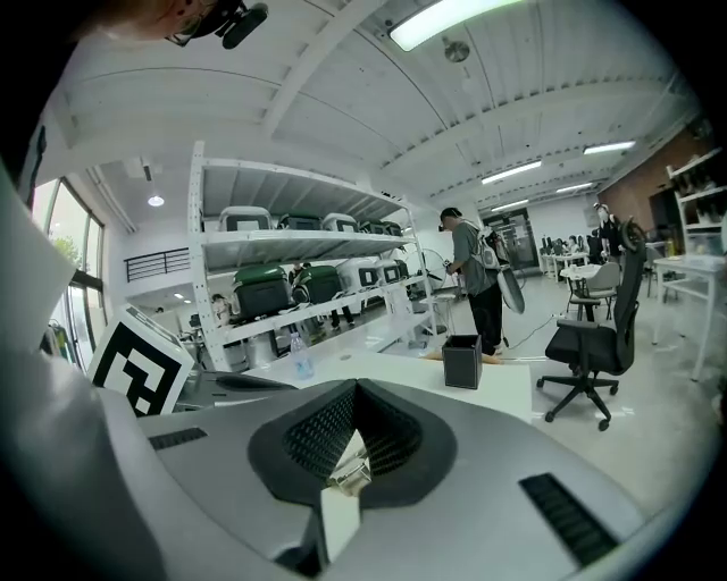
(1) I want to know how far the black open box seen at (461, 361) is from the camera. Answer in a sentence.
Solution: Along the camera's viewing axis, the black open box seen at (461, 361) is 362mm out.
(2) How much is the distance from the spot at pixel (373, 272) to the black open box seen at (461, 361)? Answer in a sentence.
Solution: The distance separating the spot at pixel (373, 272) and the black open box seen at (461, 361) is roughly 1049mm.
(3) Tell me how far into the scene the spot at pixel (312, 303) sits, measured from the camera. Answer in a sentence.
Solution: Along the camera's viewing axis, the spot at pixel (312, 303) is 1007mm out.
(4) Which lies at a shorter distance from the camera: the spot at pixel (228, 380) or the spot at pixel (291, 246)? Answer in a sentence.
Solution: Weighing the spot at pixel (228, 380) against the spot at pixel (291, 246) for camera distance, the nearer is the spot at pixel (228, 380).
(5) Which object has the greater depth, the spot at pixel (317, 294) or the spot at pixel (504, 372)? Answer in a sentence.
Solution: Measured from the camera, the farther of the spot at pixel (317, 294) and the spot at pixel (504, 372) is the spot at pixel (317, 294).
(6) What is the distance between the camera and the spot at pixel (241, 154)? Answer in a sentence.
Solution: Measured from the camera, the spot at pixel (241, 154) is 1136mm away.
